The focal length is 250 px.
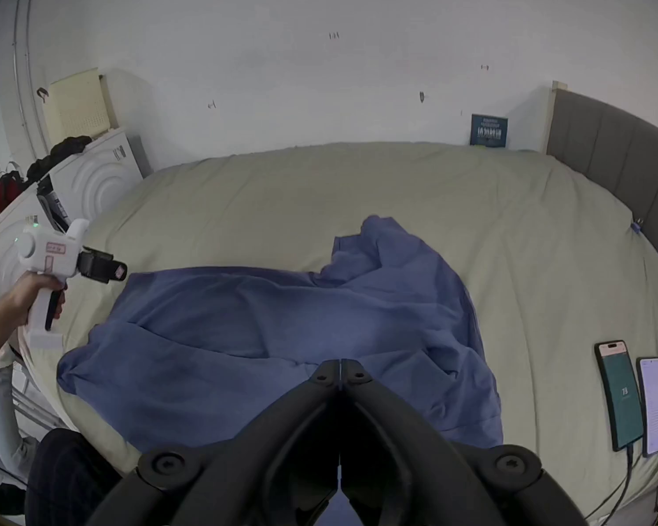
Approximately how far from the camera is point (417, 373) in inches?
8.66

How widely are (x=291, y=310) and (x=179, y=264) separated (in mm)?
311

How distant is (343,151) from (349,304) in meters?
0.717

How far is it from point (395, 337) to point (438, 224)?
0.279 m

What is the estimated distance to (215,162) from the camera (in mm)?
1027

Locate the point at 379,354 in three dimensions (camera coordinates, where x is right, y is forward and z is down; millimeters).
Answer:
(51, 243, 94)

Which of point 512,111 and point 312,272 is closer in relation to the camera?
point 312,272

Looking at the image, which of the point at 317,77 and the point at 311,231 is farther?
the point at 317,77

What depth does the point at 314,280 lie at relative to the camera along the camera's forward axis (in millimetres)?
344

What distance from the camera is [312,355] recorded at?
26.6 cm

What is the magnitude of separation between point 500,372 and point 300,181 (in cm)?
63.4

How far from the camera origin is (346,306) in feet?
0.950

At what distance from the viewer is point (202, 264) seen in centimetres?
44.8

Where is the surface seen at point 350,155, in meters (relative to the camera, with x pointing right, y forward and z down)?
(0.073, 0.814, -0.375)

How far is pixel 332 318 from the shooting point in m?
0.285

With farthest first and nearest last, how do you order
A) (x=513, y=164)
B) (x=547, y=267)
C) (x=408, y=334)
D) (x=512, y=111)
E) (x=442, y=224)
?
1. (x=512, y=111)
2. (x=513, y=164)
3. (x=442, y=224)
4. (x=547, y=267)
5. (x=408, y=334)

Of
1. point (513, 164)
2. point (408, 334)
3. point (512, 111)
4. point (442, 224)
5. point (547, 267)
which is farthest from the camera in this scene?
point (512, 111)

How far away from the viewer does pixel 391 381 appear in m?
0.220

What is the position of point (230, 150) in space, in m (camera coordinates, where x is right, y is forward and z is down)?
(-0.517, 1.154, -0.579)

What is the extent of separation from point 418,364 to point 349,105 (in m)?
1.034

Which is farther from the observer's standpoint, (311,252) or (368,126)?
(368,126)

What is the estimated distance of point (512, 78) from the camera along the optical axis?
25.72 inches

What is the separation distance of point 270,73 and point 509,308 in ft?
3.879
